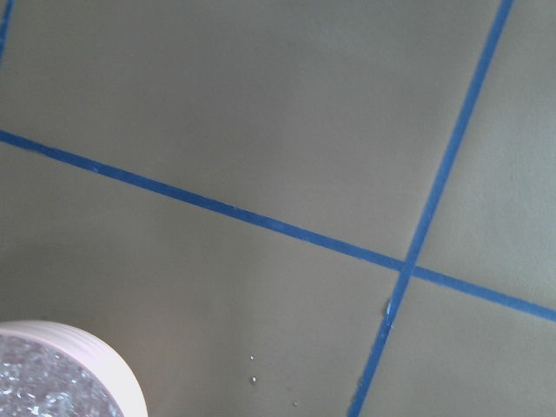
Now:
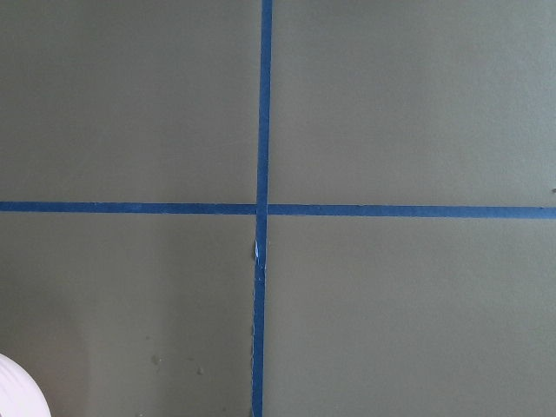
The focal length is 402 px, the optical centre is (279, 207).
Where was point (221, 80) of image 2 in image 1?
[410, 118]
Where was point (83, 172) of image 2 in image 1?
[230, 170]
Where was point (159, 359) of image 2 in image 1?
[259, 381]
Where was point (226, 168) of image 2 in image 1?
[384, 214]
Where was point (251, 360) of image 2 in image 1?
[349, 407]
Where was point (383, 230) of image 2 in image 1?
[518, 325]
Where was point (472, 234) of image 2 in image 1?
out of view
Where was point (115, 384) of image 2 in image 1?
[208, 392]
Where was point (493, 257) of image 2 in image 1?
out of view
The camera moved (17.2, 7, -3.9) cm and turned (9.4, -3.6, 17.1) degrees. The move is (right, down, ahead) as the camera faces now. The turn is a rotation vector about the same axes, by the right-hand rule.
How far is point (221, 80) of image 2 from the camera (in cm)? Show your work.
In image 1: (410, 118)
Lens distortion: small
With the camera's turn undone = (410, 118) rotated by (-9.4, 3.6, -17.1) degrees = (412, 146)
Parallax in x = 412 − 221 = 191 px
Pixels from centre = 412 − 279 = 133 px
Depth = (focal length × move right − pixels from centre × move ahead) / parallax = (402 × 17.2 − 133 × (-3.9)) / 191 = (6914.4 − (-518.7)) / 191 = 7433.1 / 191 = 38.9 cm
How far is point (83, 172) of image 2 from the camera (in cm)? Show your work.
In image 1: (230, 170)
Lens distortion: small
With the camera's turn undone = (230, 170) rotated by (-9.4, 3.6, -17.1) degrees = (256, 247)
Parallax in x = 256 − 83 = 173 px
Pixels from centre = 256 − 279 = -23 px
Depth = (focal length × move right − pixels from centre × move ahead) / parallax = (402 × 17.2 − (-23) × (-3.9)) / 173 = (6914.4 − 89.7) / 173 = 6824.7 / 173 = 39.4 cm
